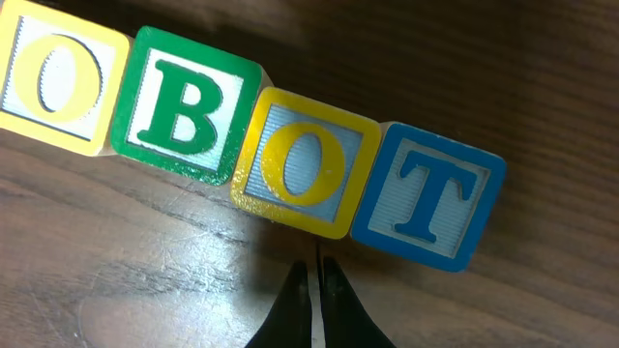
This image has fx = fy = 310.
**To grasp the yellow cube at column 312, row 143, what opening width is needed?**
It measures about 30 millimetres.

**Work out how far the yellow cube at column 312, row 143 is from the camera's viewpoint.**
Depth: 72 millimetres.

